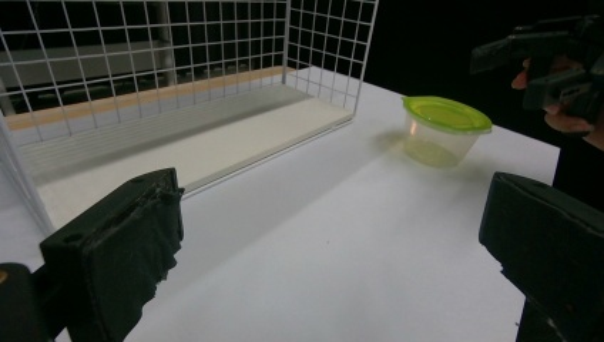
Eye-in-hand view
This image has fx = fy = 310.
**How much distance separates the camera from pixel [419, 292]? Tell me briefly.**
Depth: 0.232 m.

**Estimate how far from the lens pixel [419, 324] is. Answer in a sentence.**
Pixel [419, 324] sits about 0.211 m away.

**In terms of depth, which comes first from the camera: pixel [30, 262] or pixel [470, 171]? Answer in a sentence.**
It looks like pixel [30, 262] is nearer.

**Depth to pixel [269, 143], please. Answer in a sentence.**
It's about 0.371 m away.

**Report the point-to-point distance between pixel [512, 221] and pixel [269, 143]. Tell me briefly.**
Straight line: 0.311 m.

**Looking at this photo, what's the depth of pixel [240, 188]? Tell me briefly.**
Around 0.314 m.

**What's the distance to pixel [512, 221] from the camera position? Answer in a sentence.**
Its depth is about 0.077 m.

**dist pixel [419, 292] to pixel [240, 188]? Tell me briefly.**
roughly 0.187 m

